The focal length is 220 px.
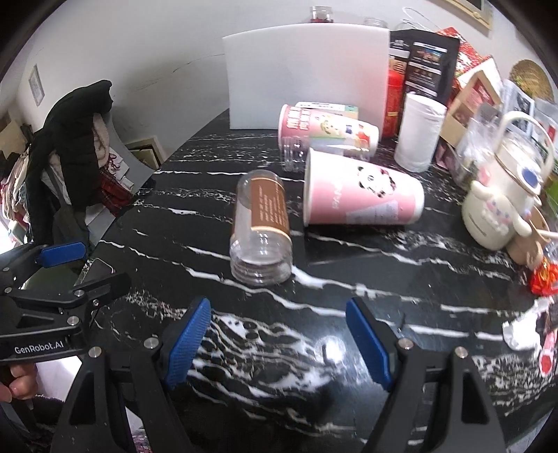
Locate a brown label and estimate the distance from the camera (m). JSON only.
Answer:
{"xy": [261, 223], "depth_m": 0.193}

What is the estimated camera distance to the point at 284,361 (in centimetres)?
17.3

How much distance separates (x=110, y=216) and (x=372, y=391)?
3.286ft

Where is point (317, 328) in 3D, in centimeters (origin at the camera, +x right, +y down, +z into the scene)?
(3.7, 8.4, 18.9)

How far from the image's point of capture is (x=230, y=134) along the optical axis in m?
0.461

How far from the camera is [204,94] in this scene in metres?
0.610

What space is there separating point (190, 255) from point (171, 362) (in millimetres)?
206

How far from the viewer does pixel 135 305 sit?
218 millimetres

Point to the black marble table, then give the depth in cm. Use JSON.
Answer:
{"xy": [348, 279], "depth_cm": 21.7}

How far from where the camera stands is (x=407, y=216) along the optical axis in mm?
214

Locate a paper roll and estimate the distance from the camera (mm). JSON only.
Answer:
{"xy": [420, 135], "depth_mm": 265}

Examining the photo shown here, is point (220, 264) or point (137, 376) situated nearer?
point (137, 376)

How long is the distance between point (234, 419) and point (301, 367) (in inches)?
3.19

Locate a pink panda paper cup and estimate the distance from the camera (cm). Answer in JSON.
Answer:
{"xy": [362, 199], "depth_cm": 20.4}

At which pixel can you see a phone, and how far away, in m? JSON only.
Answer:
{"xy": [96, 269], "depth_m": 0.247}

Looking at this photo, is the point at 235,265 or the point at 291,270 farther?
the point at 291,270

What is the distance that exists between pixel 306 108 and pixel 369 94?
13.1 cm

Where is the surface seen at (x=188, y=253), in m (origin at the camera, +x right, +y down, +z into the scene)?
(-0.115, 0.017, 0.258)

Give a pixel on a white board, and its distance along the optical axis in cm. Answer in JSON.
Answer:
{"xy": [307, 73], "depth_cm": 32.7}

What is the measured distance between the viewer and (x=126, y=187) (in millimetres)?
771

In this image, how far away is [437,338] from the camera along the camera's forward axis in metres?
0.160

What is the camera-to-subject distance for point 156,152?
0.885 metres
